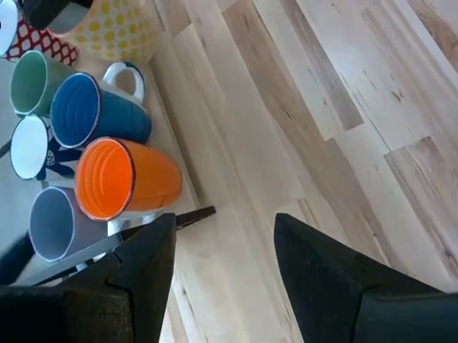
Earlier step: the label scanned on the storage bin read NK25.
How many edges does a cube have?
12 edges
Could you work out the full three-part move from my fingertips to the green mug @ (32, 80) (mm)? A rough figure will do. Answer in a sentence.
You'd move 245 mm to the left, 33 mm up and 346 mm forward.
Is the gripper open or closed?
The gripper is open.
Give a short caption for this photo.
Colorful cups are grouped beside a light wood-look surface, with dark gripper fingers in the foreground.
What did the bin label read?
NK25
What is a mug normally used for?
Drinking hot beverages
